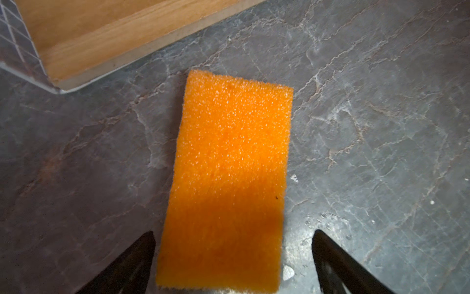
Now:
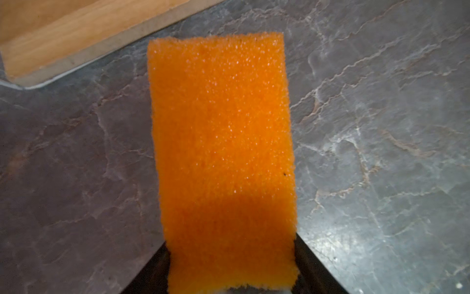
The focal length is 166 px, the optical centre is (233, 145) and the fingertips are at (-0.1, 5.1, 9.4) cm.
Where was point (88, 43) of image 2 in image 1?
[132, 47]
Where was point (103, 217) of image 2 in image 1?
[152, 205]
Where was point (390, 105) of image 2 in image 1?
[366, 82]
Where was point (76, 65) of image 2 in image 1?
[115, 67]
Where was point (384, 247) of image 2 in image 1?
[381, 184]
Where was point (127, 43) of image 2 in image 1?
[163, 47]
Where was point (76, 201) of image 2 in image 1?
[122, 194]
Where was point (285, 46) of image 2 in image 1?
[288, 46]
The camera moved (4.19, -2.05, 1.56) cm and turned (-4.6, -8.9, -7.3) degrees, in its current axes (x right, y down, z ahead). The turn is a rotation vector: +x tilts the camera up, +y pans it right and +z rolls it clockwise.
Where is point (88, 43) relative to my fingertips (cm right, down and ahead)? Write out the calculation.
In image 1: (132, 47)
Lens distortion: small
Without the rotation = (132, 47) rotated by (4.6, 8.9, 7.3) degrees = (174, 26)
Parallax in x = 174 − 88 = 86 px
Pixels from centre = 174 − 233 = -59 px
Depth = (focal length × move right − pixels from centre × move ahead) ÷ parallax = (166 × 4.19 − (-59) × 1.56) ÷ 86 = (695.54 − (-92.04)) ÷ 86 = 787.58 ÷ 86 = 9.2 cm
Right of the camera ≈ -8.0 cm
Down from the camera ≈ -5.3 cm
Offset = (right, down, depth) − fingertips = (-8.0, -5.3, 9.2) − (-0.1, 5.1, 9.4) = (-7.9, -10.4, -0.2) cm
Between the fingers? no
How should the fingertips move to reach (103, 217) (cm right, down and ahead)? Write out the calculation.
In image 1: (152, 205)
Lens distortion: small
Without the rotation = (152, 205) rotated by (4.6, 8.9, 7.3) degrees = (178, 179)
Parallax in x = 178 − 103 = 75 px
Pixels from centre = 178 − 233 = -55 px
Depth = (focal length × move right − pixels from centre × move ahead) ÷ parallax = (166 × 4.19 − (-55) × 1.56) ÷ 75 = (695.54 − (-85.8)) ÷ 75 = 781.34 ÷ 75 = 10.4 cm
Right of the camera ≈ -8.2 cm
Down from the camera ≈ 4.2 cm
Offset = (right, down, depth) − fingertips = (-8.2, 4.2, 10.4) − (-0.1, 5.1, 9.4) = (-8.1, -0.9, 1.0) cm
Between the fingers? no
